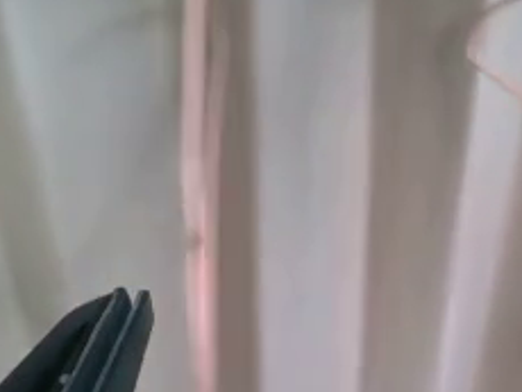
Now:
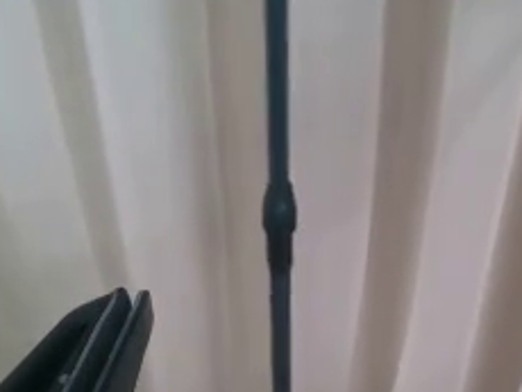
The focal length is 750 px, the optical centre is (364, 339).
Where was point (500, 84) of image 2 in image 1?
[143, 186]
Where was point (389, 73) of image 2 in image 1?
out of view
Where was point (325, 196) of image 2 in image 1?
out of view
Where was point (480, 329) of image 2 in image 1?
out of view
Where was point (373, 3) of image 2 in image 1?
out of view
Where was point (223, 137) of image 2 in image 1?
out of view
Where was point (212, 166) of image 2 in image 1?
out of view
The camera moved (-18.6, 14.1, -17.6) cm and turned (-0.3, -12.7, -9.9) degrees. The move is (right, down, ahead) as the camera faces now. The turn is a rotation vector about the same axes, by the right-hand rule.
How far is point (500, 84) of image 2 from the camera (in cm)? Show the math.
Same point in image 1: (143, 186)
Lens distortion: small
With the camera's turn undone = (143, 186) rotated by (0.3, 12.7, 9.9) degrees = (343, 167)
Disparity in x = 343 - 500 = -157 px
Pixels from centre = 343 - 364 = -21 px
Depth = (focal length · move right - pixels from centre · move ahead) / disparity = (750 · (-18.6) - (-21) · (-17.6)) / (-157) = (-13950 - 369.6) / (-157) = -14319.6 / (-157) = 91.2 cm
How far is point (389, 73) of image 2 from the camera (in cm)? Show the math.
Same point in image 1: out of view, so can't triangulate
Depth by eye ≈ 91.2 cm
